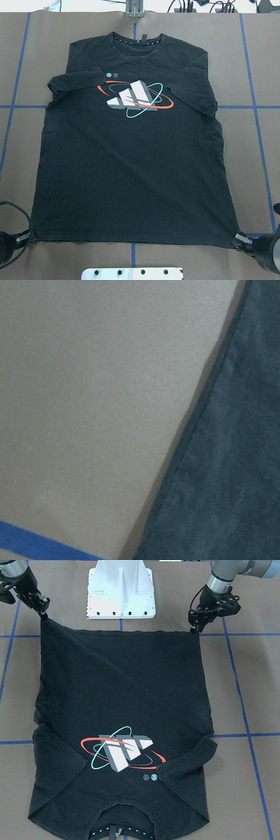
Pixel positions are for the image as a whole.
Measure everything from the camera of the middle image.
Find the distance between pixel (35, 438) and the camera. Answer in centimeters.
16 cm from the camera.
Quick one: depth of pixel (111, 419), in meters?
Pixel (111, 419) sits about 0.17 m away.
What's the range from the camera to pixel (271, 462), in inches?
Roughly 7 in.
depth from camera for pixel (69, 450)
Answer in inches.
Looks like 6 in.
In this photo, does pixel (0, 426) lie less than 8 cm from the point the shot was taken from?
No.
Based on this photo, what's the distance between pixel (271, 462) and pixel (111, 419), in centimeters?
My estimate is 8 cm.
